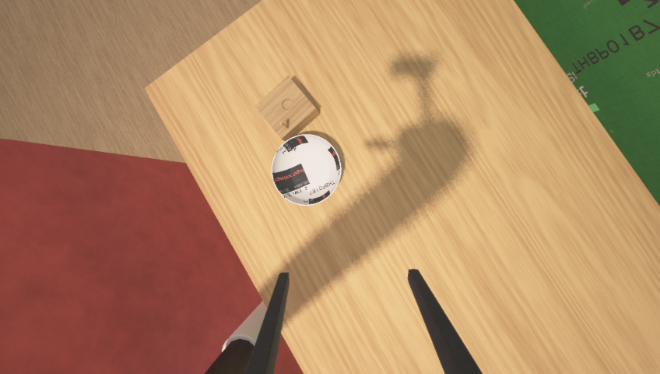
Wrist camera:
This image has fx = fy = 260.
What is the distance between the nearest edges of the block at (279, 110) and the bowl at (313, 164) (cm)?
approximately 0.9 centimetres
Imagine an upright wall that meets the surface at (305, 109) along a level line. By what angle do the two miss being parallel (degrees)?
approximately 90°
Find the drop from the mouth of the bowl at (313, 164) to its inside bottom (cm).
approximately 3.8 centimetres
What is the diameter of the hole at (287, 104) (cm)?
approximately 2.1 centimetres
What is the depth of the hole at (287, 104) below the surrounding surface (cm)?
approximately 0.5 centimetres
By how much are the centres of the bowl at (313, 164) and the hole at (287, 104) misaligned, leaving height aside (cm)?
approximately 12.9 centimetres
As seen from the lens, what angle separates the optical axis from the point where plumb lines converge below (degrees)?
approximately 8°
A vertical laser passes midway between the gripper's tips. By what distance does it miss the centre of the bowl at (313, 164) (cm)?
approximately 13.2 centimetres
